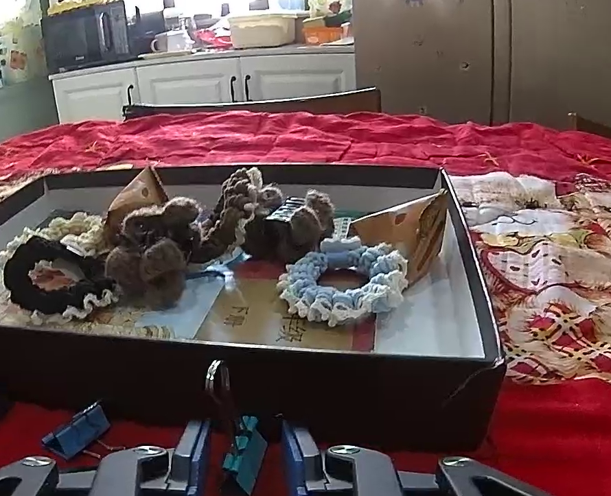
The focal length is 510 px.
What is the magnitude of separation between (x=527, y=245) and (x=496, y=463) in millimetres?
184

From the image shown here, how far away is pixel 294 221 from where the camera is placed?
10.95 inches

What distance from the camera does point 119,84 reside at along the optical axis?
1.954 m

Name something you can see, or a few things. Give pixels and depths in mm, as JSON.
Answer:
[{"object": "black shallow box", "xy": [318, 389], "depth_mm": 164}, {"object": "blue binder clip", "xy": [75, 429], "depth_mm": 173}, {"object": "teal binder clip", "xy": [242, 455], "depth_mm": 157}]

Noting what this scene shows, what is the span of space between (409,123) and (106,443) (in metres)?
0.536

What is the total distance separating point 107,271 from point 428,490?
0.213 metres

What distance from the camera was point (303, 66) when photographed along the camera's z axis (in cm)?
178.5

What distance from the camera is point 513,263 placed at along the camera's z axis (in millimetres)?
298

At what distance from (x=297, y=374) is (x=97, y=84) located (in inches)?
84.37

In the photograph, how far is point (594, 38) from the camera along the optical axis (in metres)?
1.196

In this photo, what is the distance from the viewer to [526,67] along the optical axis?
128.9 cm

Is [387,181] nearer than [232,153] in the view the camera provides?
Yes

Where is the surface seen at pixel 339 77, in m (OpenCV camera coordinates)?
(0.131, -0.615, 1.770)

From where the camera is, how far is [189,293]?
0.269m

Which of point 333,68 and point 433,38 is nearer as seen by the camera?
point 433,38

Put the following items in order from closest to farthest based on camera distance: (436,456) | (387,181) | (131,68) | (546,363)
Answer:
1. (436,456)
2. (546,363)
3. (387,181)
4. (131,68)

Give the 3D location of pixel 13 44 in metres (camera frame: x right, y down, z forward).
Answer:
(-1.285, -0.973, 1.924)

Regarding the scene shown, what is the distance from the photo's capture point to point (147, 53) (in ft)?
6.527
